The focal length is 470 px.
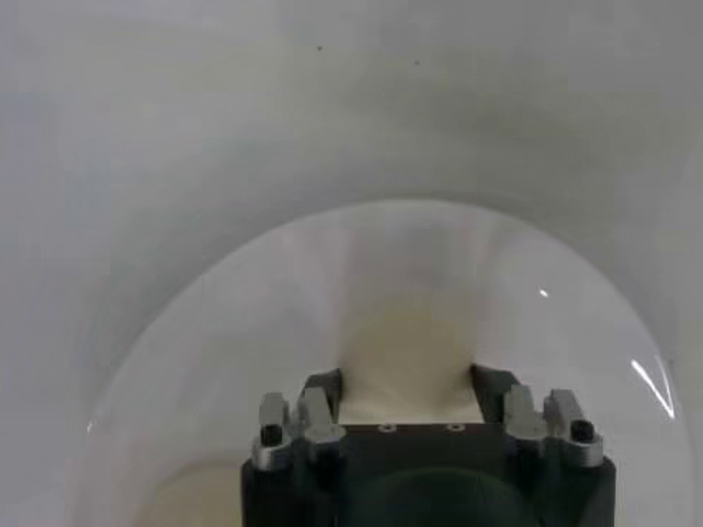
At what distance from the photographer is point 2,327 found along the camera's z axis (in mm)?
232

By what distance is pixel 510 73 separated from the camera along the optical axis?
0.254 metres

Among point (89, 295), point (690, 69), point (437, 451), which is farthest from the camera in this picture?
point (690, 69)

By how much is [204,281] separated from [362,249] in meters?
0.073

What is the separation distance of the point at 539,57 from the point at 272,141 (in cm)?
15.3

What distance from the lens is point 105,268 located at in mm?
236

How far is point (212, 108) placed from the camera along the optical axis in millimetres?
240

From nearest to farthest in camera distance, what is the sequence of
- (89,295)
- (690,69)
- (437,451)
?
(437,451) < (89,295) < (690,69)

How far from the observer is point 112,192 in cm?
23.6

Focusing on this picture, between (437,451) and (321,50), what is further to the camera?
(321,50)

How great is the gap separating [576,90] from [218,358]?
0.784 feet

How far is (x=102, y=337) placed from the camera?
0.773 feet

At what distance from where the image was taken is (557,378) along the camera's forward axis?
0.818ft

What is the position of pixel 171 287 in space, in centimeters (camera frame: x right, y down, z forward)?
(-8.8, 1.2, 23.8)

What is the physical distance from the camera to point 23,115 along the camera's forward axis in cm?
23.3

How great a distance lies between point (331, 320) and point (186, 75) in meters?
0.140

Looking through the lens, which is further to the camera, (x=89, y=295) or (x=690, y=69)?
(x=690, y=69)

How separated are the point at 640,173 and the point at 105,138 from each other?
287 millimetres

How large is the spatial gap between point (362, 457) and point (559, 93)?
8.72 inches

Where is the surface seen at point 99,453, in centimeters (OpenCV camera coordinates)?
(-11.4, 8.6, 22.0)

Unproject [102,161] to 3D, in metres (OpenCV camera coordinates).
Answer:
(-0.119, -0.049, 0.236)

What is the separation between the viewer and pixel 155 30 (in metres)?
0.238

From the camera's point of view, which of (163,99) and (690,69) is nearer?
(163,99)
